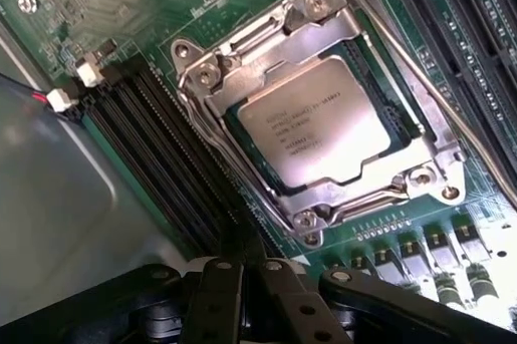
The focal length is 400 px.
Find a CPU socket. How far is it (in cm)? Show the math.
Location: (322, 120)
Edge pixels: (230, 165), (403, 61)
Apparent size = sqrt((403 - 230)^2 + (165 - 61)^2) = 202 px
True size ≈ 7.3 cm
Distance = focal length * true size / apparent size = 400 * 7.3 / 202 = 14.5 cm
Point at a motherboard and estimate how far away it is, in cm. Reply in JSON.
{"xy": [235, 15], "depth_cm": 14.0}
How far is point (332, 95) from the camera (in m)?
0.132
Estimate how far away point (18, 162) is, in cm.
15.1
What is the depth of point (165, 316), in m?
0.102
